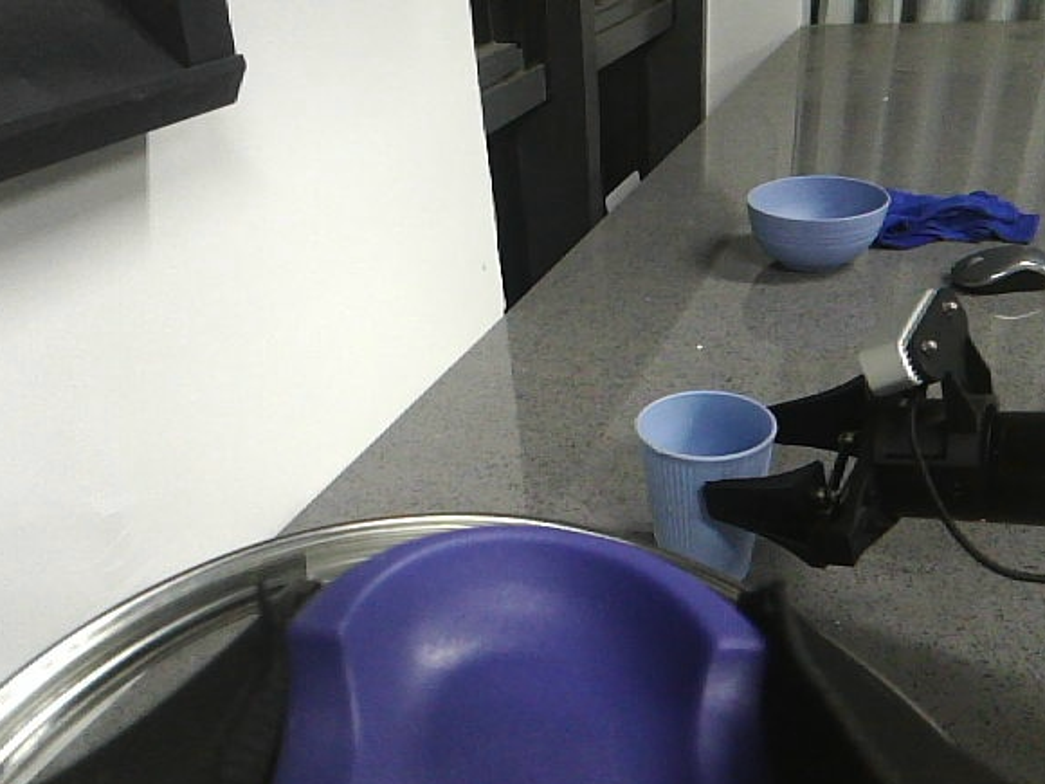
In the picture, if the computer mouse slid a little to the right, would the sideways gap between the computer mouse and the light blue cup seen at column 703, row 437 widen?
=> yes
Measuring how far the light blue cup is from the computer mouse, with the tape's end hooked on the computer mouse, which way does the tape run across the photo: right or left?
=> left
Should the photographer's focus distance for the computer mouse be set nearer or farther compared with that for the light blue cup?
=> farther
For the slowest grab of the blue cloth seen at column 919, row 220, should the gripper parked at the right or left edge of the picture be used?
=> left
